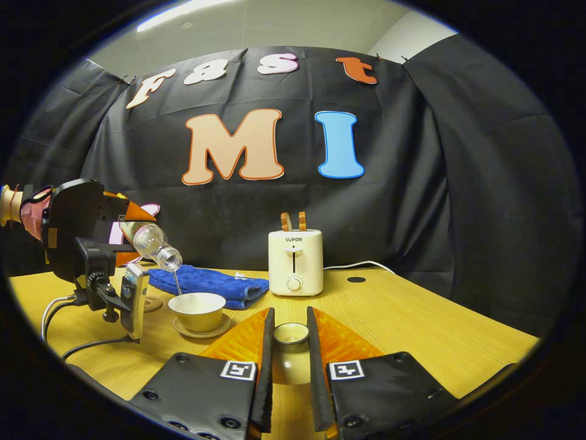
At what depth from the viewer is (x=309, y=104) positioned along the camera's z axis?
0.669m

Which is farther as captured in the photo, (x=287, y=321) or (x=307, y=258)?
(x=307, y=258)

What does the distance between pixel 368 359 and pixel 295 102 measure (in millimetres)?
866

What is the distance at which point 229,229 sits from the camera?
2.279 ft

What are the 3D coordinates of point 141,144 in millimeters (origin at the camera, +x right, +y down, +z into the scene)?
(-727, -418, 664)

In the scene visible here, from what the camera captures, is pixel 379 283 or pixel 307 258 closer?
pixel 307 258

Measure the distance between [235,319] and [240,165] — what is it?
0.568 metres

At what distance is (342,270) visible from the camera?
659 millimetres

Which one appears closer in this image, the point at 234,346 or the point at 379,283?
the point at 234,346

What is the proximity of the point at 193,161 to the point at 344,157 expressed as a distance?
22.33 inches

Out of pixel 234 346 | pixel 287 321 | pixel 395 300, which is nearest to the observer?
pixel 234 346

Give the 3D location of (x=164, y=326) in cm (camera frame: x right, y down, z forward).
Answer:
(-21.7, 20.0, 23.0)

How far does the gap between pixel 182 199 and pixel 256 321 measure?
0.716 metres

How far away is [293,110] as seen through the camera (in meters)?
0.666

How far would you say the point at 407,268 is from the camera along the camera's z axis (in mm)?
622

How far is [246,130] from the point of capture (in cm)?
65.8

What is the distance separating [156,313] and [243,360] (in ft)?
1.115

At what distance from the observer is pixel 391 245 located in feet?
2.053

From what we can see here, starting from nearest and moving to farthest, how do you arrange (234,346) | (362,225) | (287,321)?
(234,346) → (287,321) → (362,225)

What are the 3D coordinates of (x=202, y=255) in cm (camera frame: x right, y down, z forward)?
(-36.0, 15.6, 70.7)

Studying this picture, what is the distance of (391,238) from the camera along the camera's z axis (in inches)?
24.64

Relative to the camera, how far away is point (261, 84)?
2.221 ft

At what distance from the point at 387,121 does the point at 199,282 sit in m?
0.921
